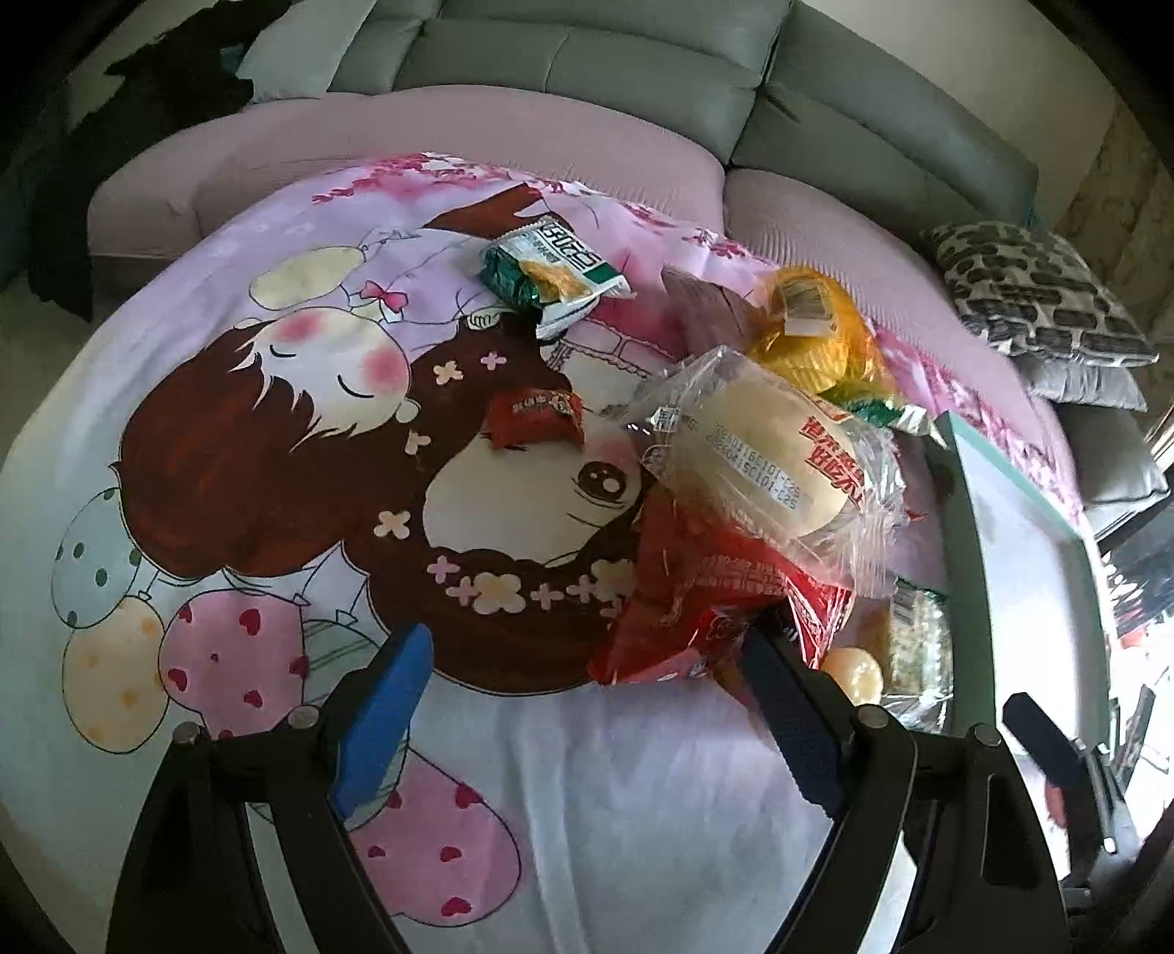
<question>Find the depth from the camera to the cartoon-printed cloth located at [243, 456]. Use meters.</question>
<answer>0.139m.</answer>
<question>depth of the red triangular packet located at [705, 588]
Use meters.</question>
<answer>0.110m.</answer>
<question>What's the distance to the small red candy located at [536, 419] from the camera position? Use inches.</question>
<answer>7.1in.</answer>
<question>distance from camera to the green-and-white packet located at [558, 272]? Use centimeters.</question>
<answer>20.0cm.</answer>
